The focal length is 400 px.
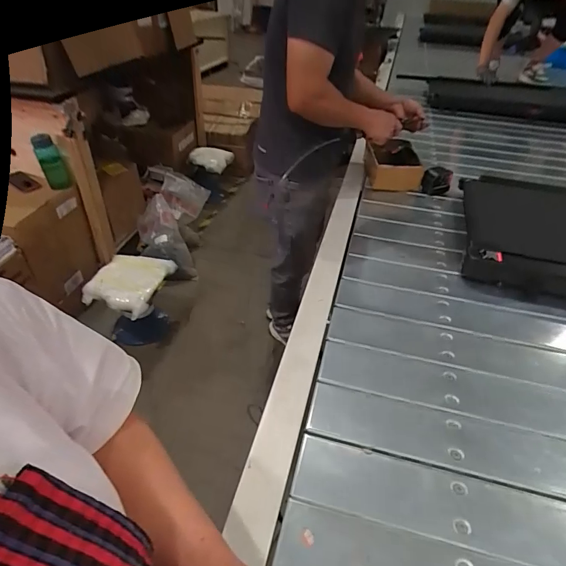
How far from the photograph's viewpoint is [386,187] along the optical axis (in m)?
1.337

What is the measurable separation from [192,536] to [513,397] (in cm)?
60.1

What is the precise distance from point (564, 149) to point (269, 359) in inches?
71.12

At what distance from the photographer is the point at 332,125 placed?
3.483 feet

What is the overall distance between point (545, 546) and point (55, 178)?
73.21 inches

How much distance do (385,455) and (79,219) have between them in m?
1.643

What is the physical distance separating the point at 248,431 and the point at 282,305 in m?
0.488

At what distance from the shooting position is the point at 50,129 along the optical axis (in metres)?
1.533

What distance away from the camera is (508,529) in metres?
0.525

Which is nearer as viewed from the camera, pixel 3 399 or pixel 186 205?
pixel 3 399

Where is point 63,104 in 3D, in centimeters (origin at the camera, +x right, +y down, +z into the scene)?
(-81.5, -66.1, 147.6)

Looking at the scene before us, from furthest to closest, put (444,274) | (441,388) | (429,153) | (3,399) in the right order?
(429,153), (444,274), (441,388), (3,399)

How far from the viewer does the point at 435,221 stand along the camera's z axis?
117.9cm

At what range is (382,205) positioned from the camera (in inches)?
49.78

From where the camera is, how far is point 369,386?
693 mm

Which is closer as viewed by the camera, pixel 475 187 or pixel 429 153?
pixel 475 187

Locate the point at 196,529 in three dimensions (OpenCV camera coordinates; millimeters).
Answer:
(-71, 203, 327)

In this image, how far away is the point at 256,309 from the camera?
189.0 centimetres

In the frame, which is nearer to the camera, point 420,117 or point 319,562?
point 319,562

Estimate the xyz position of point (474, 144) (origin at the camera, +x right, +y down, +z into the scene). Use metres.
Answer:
(0.897, -0.652, 1.867)

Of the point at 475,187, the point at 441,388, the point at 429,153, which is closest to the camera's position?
the point at 441,388

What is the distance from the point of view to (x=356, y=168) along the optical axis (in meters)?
1.451

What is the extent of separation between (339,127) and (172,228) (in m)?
1.203
